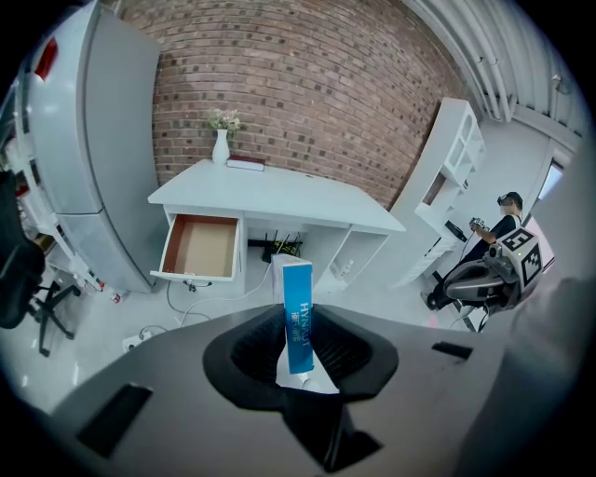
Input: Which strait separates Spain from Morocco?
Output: The Strait of Gibraltar
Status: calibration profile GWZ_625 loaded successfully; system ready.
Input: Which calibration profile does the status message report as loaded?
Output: The loaded calibration profile is GWZ_625.
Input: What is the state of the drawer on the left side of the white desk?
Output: Open and empty
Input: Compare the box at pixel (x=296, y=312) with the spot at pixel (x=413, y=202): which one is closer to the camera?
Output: the box at pixel (x=296, y=312)
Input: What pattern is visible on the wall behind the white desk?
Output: A brick pattern
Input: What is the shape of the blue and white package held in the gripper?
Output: The package is a narrow, elongated rectangular box.
